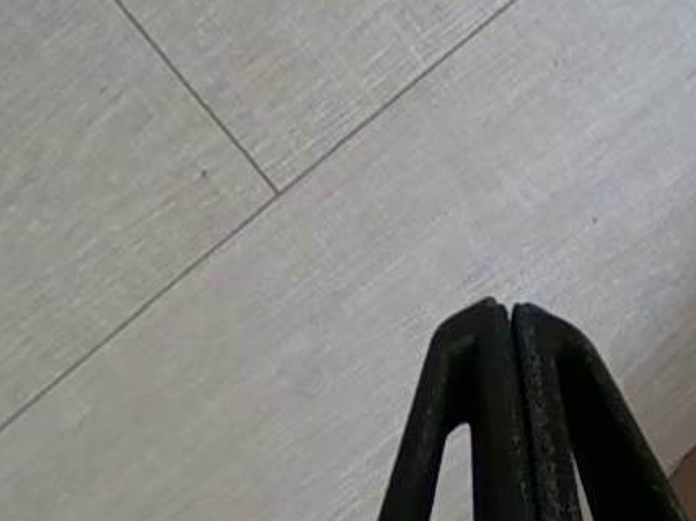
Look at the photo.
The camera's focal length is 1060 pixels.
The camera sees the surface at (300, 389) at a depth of 47 cm.
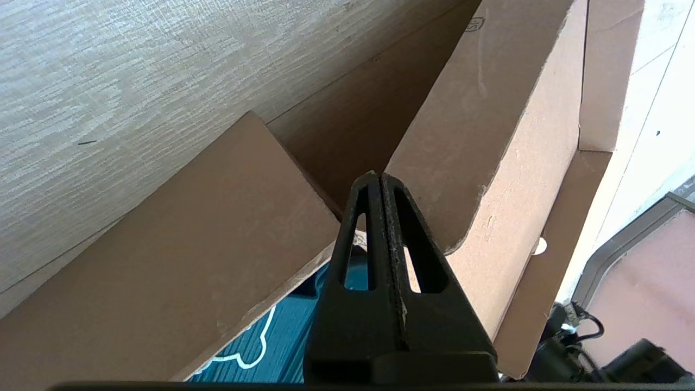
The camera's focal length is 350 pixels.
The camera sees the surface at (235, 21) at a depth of 19 cm.
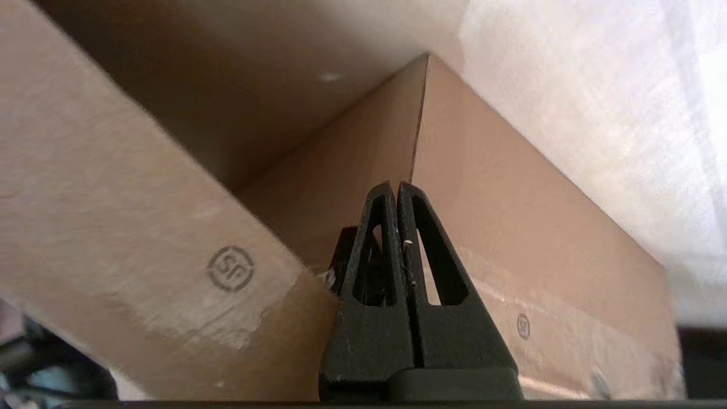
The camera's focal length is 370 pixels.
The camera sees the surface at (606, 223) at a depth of 25 cm.
